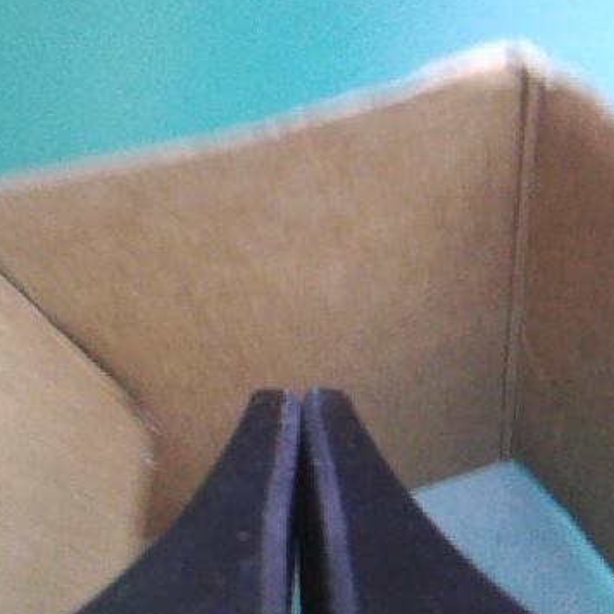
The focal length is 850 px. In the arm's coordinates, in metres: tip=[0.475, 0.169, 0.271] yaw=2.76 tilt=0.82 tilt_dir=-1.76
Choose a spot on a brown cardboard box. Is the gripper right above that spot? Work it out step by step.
Brown cardboard box: at (454, 245)
Where the gripper would land: (393, 552)
Error right in the picture ≈ 0.024 m
Error up in the picture ≈ 0.052 m
Picture right, in the arm's axes = (cos(yaw), sin(yaw)) = (cos(2.76), sin(2.76)) = (-0.928, 0.372)
Picture up, in the arm's axes = (-sin(yaw), cos(yaw)) = (-0.372, -0.928)
Move = error right × picture right + error up × picture up = 0.024 × (-0.928, 0.372) + 0.052 × (-0.372, -0.928) = (-0.042, -0.039) m
Goal = tip + move = (0.475, 0.169) + (-0.042, -0.039) = (0.433, 0.130) m
Distance to move = √((-0.042)² + (-0.039)²) = 0.057 m
Lined up (within 0.02 m)? 0.057 ≥ 0.02, so no
